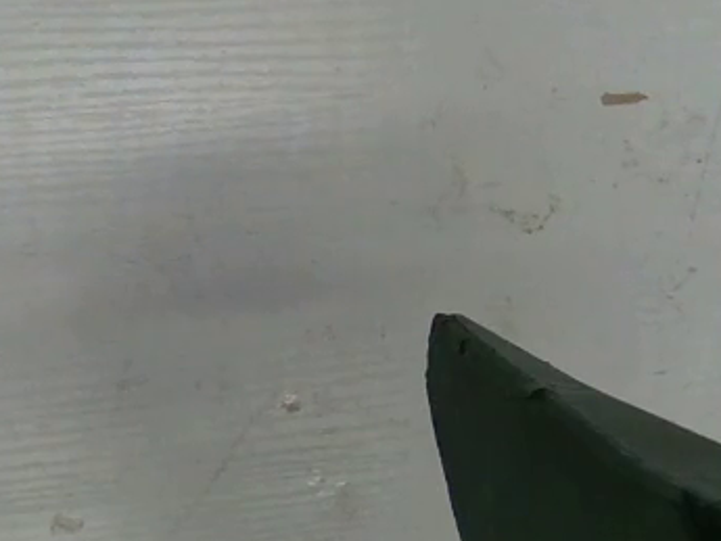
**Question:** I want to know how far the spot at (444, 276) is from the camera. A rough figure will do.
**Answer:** It's roughly 259 mm from the lens.

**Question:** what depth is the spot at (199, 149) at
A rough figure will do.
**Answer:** 241 mm from the camera.

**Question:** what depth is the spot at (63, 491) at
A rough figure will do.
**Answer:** Approximately 246 mm.

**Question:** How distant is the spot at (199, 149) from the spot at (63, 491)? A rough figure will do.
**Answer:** About 103 mm, straight-line.

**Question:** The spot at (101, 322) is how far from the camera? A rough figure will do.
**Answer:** Maybe 242 mm.

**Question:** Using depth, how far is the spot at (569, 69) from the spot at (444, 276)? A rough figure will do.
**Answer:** That's roughly 66 mm.

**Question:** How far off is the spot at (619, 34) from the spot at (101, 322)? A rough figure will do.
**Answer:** I'd say 162 mm.

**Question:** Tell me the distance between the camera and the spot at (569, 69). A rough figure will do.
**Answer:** It's 259 mm away.

